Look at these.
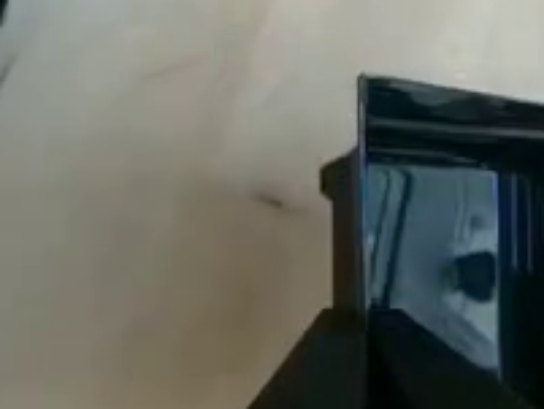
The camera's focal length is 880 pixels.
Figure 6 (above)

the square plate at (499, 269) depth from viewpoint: 0.13 meters.
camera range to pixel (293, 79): 0.15 meters.
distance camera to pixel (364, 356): 0.09 meters.
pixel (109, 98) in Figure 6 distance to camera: 0.14 meters.
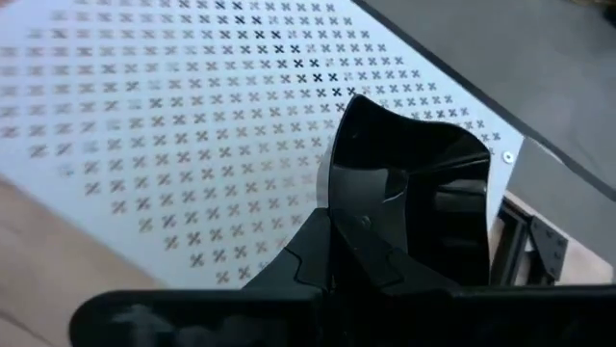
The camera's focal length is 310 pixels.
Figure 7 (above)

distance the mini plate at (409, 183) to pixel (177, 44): 0.16 meters.
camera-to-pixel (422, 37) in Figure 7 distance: 1.64 meters.
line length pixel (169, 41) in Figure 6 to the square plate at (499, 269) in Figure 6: 0.06 meters.
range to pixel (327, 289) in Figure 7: 0.06 meters.
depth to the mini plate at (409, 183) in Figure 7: 0.15 meters.
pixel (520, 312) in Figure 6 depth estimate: 0.13 meters.
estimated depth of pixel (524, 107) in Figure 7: 1.70 meters.
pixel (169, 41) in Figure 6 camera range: 0.14 meters.
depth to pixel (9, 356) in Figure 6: 0.13 meters.
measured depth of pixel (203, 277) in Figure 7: 0.16 meters.
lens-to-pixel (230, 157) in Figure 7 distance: 0.18 meters.
